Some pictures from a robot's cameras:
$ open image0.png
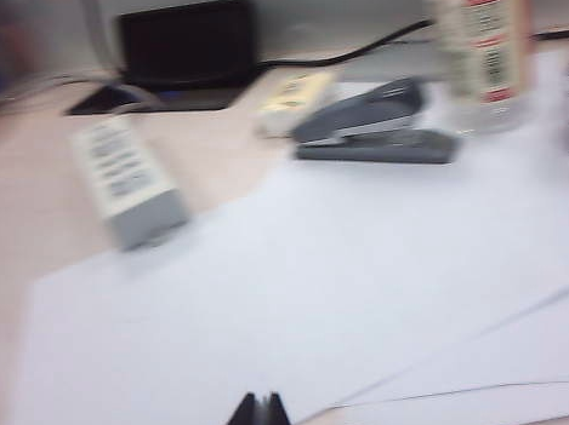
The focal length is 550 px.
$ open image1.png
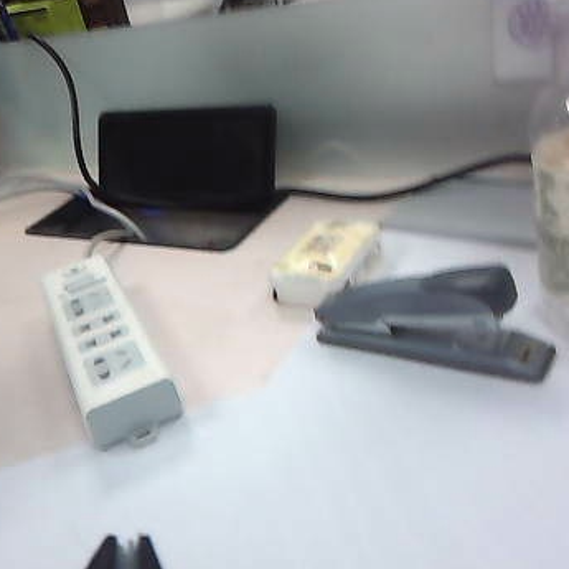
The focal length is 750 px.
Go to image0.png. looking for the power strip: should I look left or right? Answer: left
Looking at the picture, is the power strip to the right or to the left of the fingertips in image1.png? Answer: left
